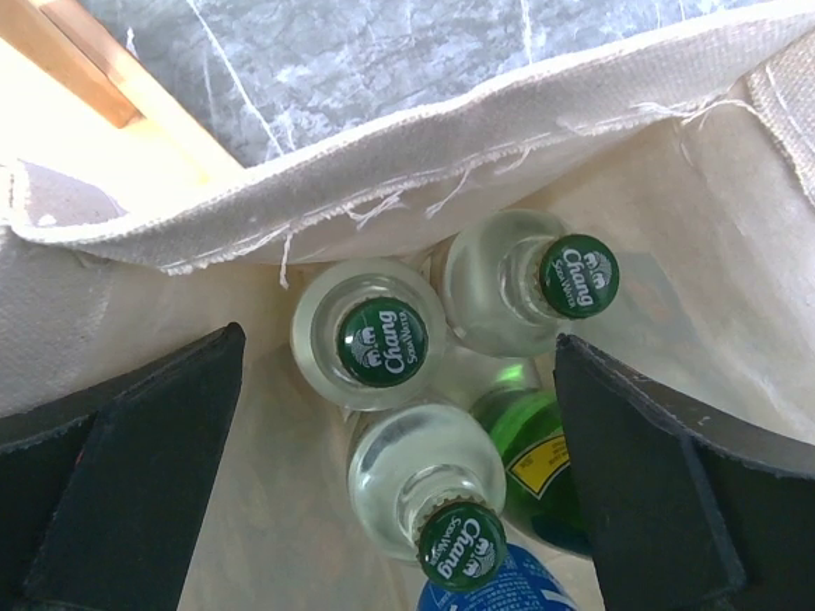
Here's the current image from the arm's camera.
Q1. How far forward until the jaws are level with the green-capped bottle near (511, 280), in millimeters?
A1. 40 millimeters.

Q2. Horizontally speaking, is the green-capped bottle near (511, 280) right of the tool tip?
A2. Yep.

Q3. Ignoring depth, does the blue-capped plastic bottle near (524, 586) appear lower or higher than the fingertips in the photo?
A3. Lower.

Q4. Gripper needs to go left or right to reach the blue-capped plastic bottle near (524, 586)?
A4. Right.

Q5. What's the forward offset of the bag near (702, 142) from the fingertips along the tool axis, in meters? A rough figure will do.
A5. 0.03 meters.

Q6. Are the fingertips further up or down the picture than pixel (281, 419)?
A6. Up.

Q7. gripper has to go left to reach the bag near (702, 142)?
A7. Nope.

